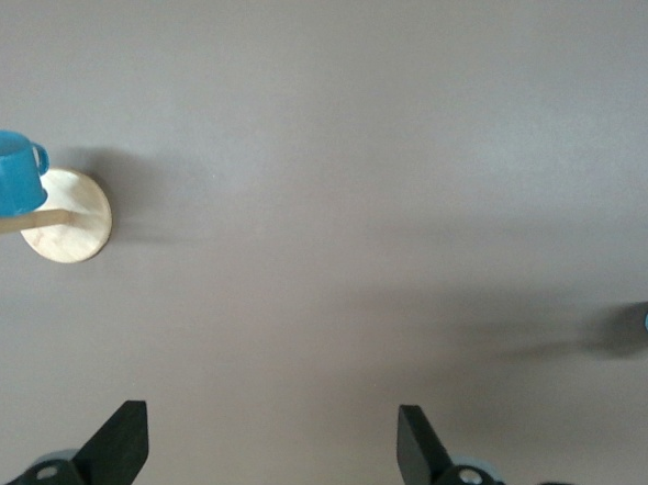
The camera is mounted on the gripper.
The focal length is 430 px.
Question: Please report the up or down distance, in the wrist camera image, between the gripper's pointing line and the blue cup. In centimetres, please. Positive means up.
Answer: +14.4

Question: How far forward, along the gripper's axis, is the blue cup from the tips of the jaws in centimetres?
Answer: 28.2

Question: In this wrist-cam shot, is the blue cup on the left or the right side of the fingers?
Answer: left

